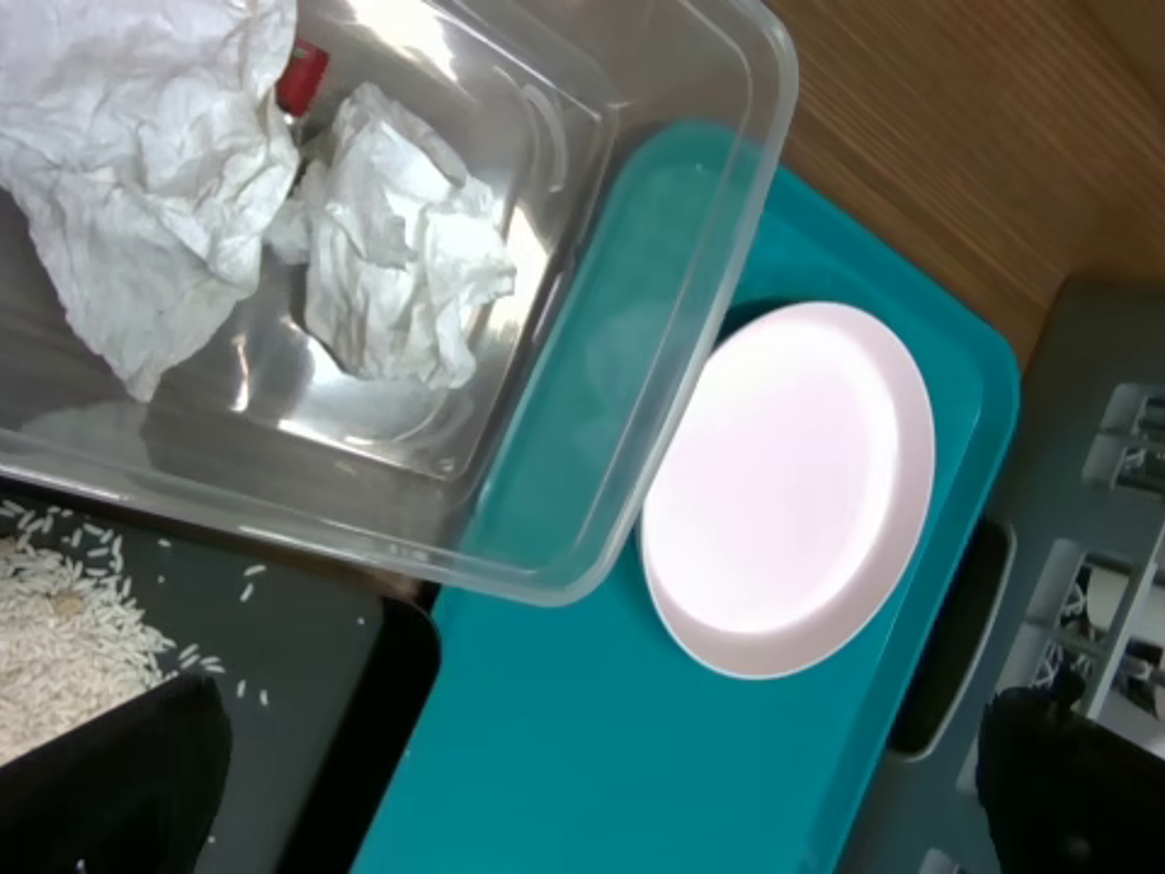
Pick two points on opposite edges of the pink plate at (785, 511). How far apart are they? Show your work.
Actual size ≈ 19.1 cm
Edge pixels: (713, 669), (873, 318)
Apparent size = sqrt((873 - 713)^2 + (669 - 318)^2) = 386 px
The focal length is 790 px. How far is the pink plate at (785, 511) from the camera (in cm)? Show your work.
Depth = focal length * actual size / apparent size = 790 * 19.1 / 386 = 39.1 cm
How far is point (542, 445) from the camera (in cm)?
31.1
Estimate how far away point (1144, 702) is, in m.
0.54
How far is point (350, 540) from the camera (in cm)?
20.9
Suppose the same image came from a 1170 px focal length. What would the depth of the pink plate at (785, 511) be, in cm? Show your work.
Depth = focal length * actual size / apparent size = 1170 * 19.1 / 386 = 57.9 cm
